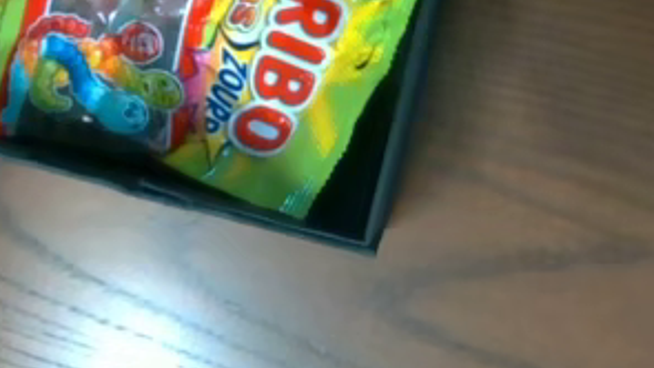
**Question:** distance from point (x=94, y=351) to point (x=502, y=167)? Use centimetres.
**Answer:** Around 19.5 cm, point to point.

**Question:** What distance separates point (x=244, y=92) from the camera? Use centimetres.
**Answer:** Close to 28.4 cm.

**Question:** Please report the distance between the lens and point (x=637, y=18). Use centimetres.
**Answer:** Point (x=637, y=18) sits about 29.0 cm away.

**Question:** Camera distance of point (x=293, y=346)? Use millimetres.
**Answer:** Estimated at 306 mm.

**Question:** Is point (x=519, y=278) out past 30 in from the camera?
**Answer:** No.

